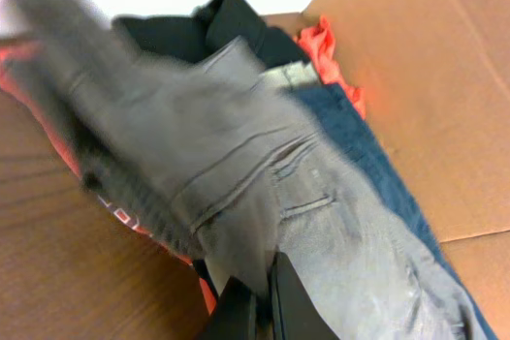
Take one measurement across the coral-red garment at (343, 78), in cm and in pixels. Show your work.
True span ≈ 14.9 cm
Edge pixels: (309, 27), (365, 112)
Span in pixels = √((365 - 309)² + (112 - 27)²) = 102 px
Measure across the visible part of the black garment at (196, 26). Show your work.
True span ≈ 19.3 cm
Edge pixels: (112, 22), (283, 31)
Span in pixels = √((283 - 112)² + (31 - 22)²) = 171 px
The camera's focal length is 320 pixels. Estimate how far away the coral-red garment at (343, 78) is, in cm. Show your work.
Depth = focal length × true span / span in pixels = 320 × 14.9 / 102 = 46.7 cm
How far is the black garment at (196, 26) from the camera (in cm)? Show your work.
Depth = focal length × true span / span in pixels = 320 × 19.3 / 171 = 36.1 cm
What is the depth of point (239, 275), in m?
0.080
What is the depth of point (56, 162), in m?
0.247
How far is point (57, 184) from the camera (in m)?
0.242
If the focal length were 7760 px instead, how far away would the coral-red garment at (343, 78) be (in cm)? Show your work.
Depth = focal length × true span / span in pixels = 7760 × 14.9 / 102 = 1133.6 cm
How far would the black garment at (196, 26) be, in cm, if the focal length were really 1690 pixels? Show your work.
Depth = focal length × true span / span in pixels = 1690 × 19.3 / 171 = 190.7 cm
